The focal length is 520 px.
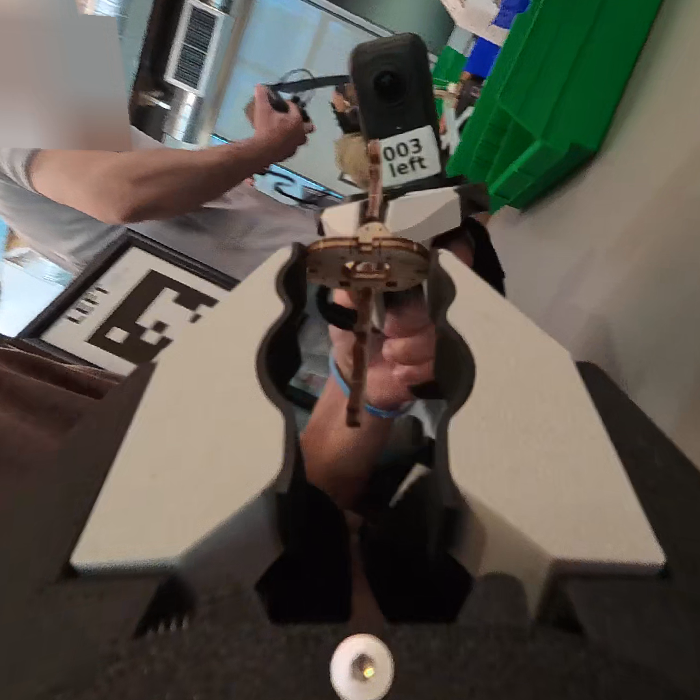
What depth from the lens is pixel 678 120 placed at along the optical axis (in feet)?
1.054

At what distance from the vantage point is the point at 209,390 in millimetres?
90

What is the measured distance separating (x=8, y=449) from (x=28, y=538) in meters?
0.321

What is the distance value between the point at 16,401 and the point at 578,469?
1.300 ft

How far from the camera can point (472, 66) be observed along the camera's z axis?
1648 millimetres

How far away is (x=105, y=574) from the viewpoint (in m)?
0.066

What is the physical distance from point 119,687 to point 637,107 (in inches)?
19.11

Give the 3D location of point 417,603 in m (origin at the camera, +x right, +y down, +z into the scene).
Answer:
(0.038, 0.136, 0.297)

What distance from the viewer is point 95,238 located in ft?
3.011

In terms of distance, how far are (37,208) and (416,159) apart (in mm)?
836

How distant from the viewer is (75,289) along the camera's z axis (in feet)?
2.403

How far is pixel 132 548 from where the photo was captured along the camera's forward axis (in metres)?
0.068

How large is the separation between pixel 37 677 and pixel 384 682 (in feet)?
0.114

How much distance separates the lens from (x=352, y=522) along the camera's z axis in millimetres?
414

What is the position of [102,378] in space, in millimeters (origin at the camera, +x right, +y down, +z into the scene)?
(-202, 21, 444)

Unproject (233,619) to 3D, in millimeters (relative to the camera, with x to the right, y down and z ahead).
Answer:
(-12, 29, 60)

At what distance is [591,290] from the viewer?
0.343 meters
